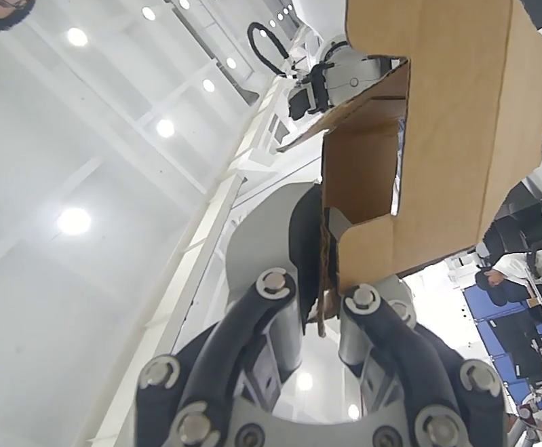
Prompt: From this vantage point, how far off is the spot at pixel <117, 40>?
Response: 6791 millimetres.

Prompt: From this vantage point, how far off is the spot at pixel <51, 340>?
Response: 5089 millimetres.

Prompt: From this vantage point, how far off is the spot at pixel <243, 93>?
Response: 9277 millimetres.

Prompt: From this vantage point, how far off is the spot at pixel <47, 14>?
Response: 5787 millimetres.

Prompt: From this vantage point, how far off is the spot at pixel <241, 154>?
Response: 8290 millimetres.

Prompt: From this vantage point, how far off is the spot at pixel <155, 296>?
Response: 5852 millimetres.

